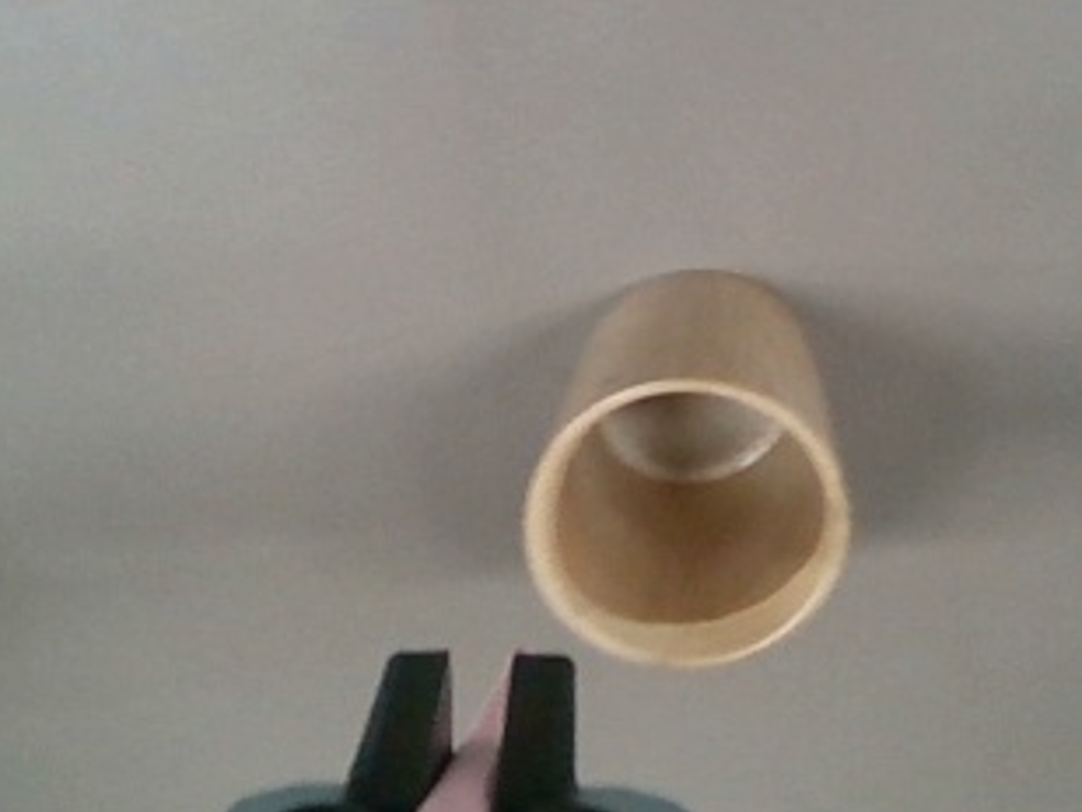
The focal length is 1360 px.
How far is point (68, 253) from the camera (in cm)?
48.9
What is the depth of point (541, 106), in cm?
45.9
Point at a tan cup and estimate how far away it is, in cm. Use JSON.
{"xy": [688, 495], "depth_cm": 45.3}
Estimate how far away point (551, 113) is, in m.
0.459
